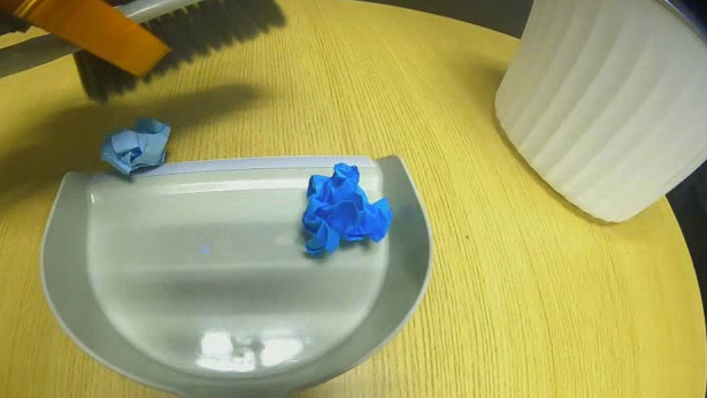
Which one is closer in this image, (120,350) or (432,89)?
(120,350)

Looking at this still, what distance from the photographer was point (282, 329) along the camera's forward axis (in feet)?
0.493

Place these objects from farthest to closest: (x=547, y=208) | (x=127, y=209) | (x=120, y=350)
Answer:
(x=547, y=208) → (x=127, y=209) → (x=120, y=350)

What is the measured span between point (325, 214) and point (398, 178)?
0.047m

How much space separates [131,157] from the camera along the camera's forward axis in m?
0.167

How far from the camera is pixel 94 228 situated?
15.6 cm

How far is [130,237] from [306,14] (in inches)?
13.35

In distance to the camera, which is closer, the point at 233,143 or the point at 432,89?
the point at 233,143

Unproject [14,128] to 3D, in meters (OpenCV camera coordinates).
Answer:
(-0.250, -0.084, 0.194)

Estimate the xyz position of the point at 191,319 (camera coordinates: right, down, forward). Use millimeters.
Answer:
(-71, 60, 143)

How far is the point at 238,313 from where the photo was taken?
0.150m

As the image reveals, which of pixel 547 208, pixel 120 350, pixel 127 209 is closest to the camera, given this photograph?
pixel 120 350

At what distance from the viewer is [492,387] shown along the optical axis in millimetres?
163

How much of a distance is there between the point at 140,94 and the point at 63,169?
9.0 cm

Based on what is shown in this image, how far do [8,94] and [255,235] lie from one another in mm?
295

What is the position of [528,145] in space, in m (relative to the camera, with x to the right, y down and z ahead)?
(0.135, -0.051, 0.255)

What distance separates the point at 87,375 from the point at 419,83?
1.102 feet

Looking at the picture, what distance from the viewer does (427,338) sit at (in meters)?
0.171

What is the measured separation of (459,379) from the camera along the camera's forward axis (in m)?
0.162

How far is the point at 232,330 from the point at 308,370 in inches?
1.56

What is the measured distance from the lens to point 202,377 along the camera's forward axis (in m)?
0.126

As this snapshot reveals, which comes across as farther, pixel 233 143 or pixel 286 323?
pixel 233 143

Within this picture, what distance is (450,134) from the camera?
274mm
